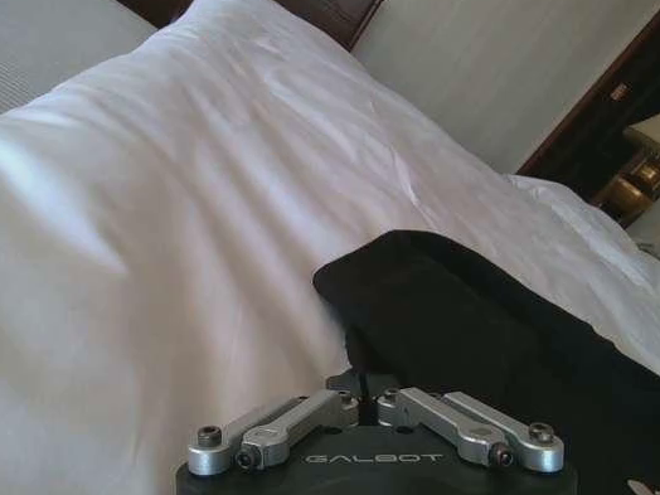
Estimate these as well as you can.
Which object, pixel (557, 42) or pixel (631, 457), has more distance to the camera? pixel (557, 42)
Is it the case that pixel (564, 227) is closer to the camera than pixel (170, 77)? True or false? False
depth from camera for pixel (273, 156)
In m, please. 0.38
